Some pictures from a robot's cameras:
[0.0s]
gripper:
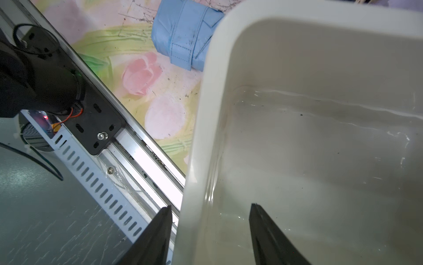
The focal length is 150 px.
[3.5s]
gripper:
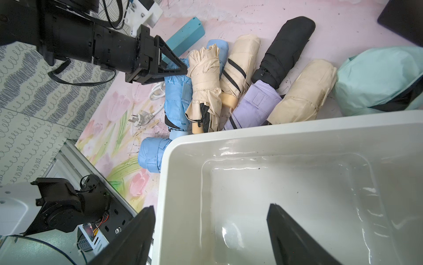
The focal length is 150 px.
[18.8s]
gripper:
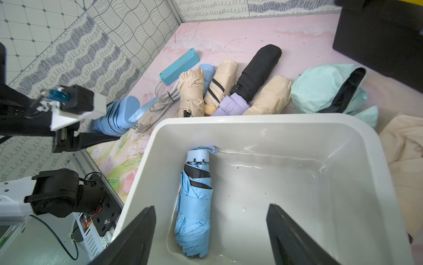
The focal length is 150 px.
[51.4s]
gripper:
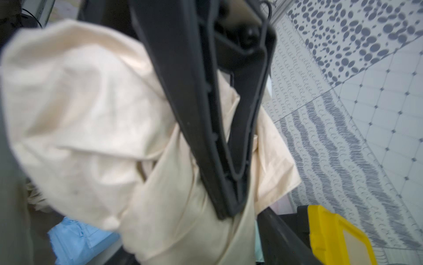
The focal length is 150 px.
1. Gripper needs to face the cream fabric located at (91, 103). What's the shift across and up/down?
3.5 cm to the left, 7.5 cm up
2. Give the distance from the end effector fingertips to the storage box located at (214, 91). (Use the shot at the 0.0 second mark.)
approx. 7.1 cm
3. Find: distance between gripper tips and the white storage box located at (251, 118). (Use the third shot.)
approx. 13.5 cm
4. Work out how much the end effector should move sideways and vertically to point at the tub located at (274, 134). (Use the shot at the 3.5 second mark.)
7.2 cm to the right, 0.9 cm up
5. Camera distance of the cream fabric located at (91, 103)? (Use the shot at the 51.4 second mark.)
approx. 4.4 cm
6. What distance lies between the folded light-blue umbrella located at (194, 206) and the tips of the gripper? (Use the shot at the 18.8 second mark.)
approx. 18.6 cm
